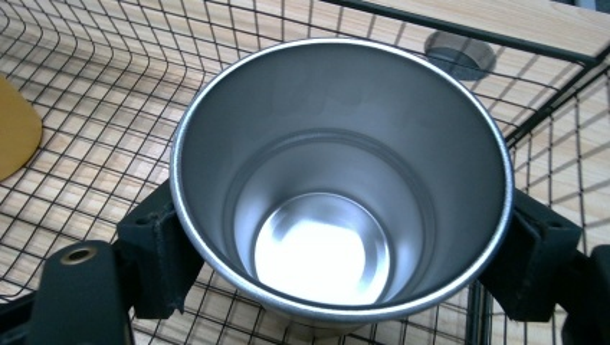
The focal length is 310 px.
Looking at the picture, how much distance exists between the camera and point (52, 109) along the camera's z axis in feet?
0.599

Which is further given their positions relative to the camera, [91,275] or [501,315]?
[501,315]

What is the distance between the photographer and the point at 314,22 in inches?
8.83

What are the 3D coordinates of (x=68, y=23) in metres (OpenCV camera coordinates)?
(-0.148, -0.094, 0.194)

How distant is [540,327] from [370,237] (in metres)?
0.098

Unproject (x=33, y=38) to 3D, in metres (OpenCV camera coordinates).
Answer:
(-0.181, -0.091, 0.208)

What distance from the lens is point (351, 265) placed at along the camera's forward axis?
117mm

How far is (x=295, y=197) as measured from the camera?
0.129 meters

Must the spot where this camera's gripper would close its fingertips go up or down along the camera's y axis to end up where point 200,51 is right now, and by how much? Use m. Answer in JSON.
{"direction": "up", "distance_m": 0.090}

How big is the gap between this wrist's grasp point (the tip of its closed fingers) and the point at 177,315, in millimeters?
90

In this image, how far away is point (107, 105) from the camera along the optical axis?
18.6 centimetres

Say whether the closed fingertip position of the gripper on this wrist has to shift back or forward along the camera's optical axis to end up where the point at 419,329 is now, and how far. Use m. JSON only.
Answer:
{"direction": "forward", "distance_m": 0.028}

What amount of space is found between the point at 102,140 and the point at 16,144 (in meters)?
0.037

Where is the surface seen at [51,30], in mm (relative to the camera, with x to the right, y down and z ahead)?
(-172, -97, 211)

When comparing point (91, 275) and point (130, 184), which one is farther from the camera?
point (130, 184)

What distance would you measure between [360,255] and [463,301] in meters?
0.067

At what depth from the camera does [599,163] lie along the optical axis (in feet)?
0.599

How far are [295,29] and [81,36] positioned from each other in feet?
0.478

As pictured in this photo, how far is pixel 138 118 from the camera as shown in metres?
0.183

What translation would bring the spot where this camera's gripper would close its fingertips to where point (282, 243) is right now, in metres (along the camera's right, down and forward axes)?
(-0.017, 0.019, 0.009)

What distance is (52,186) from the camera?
0.163 m

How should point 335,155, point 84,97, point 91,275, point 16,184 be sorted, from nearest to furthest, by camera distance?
point 91,275 → point 335,155 → point 16,184 → point 84,97

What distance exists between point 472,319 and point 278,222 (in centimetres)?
10.1

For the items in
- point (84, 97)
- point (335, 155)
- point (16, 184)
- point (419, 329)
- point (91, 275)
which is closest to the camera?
point (91, 275)

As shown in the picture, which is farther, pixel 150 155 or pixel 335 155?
pixel 150 155

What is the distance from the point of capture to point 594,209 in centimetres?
17.0

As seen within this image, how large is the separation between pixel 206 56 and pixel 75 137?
87 mm
